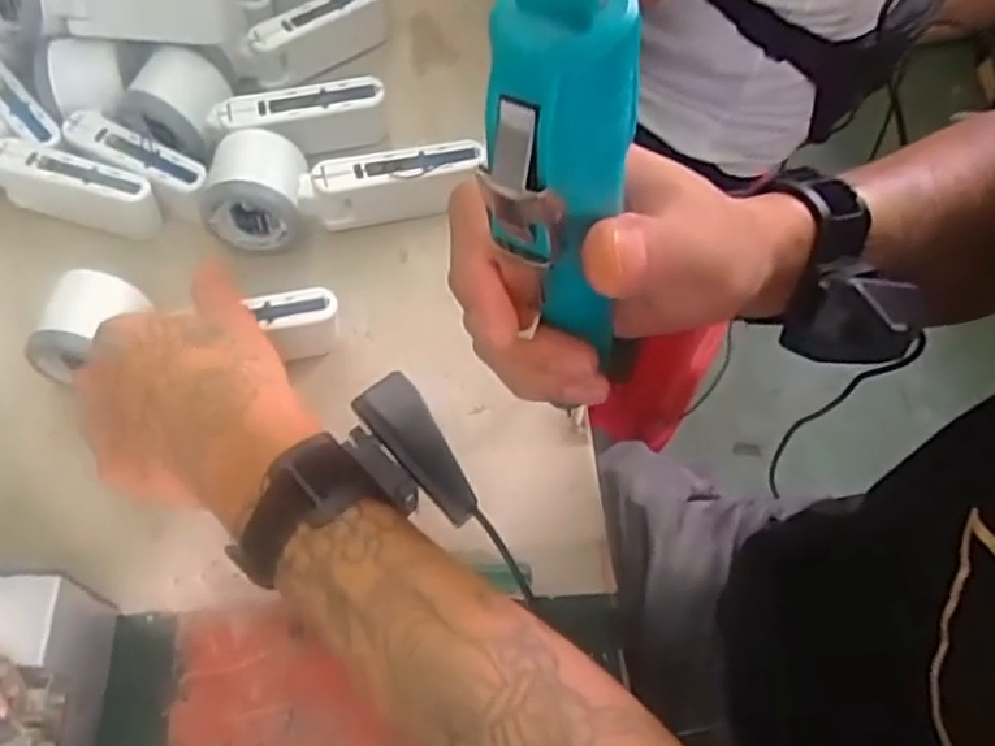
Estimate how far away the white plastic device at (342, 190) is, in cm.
49.1
